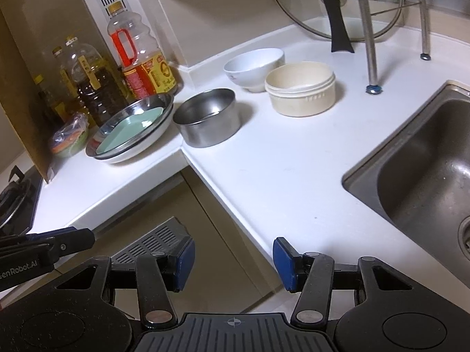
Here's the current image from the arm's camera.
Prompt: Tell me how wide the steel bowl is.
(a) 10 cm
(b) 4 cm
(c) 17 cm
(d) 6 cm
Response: a

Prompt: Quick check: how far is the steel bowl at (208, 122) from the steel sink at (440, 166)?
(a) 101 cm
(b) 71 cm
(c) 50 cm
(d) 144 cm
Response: c

